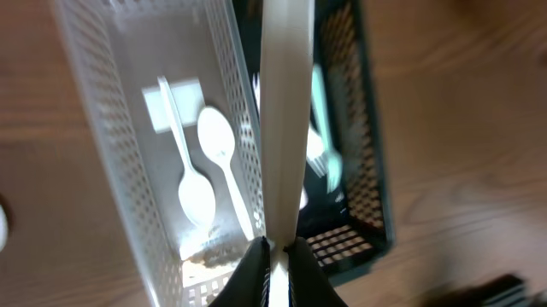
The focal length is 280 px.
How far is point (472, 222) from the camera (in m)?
0.454
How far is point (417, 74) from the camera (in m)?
0.389
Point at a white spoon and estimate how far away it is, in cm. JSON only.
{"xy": [197, 193], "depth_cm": 31.7}
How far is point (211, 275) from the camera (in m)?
0.336
